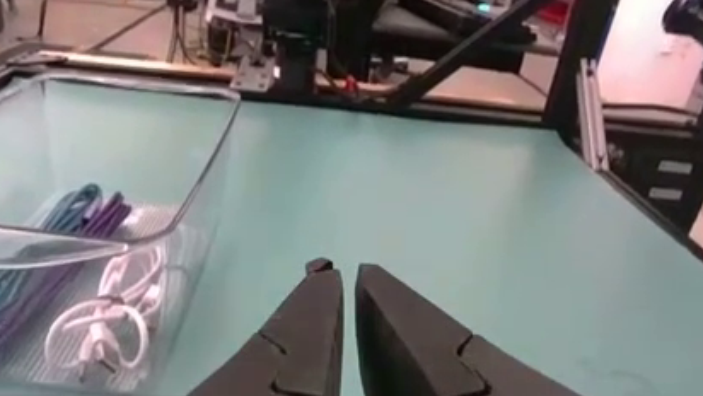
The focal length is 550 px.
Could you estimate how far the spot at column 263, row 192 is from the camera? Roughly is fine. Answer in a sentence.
From where the picture was taken, the spot at column 263, row 192 is about 50 centimetres away.
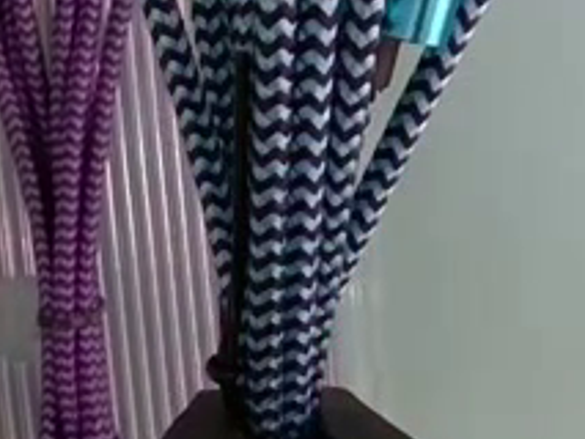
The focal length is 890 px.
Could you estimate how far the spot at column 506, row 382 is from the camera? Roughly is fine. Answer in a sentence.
From where the picture was taken, the spot at column 506, row 382 is about 18 centimetres away.
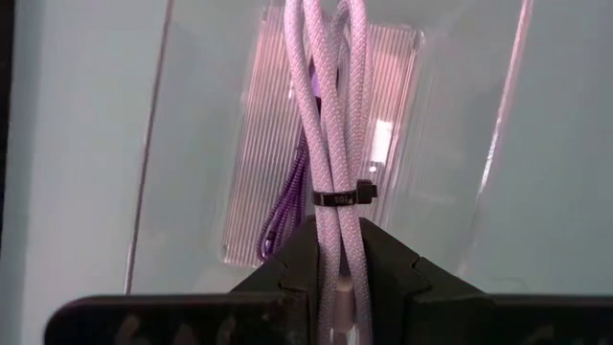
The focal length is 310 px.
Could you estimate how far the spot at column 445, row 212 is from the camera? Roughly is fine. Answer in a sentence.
From where the picture was taken, the spot at column 445, row 212 is about 26 centimetres away.
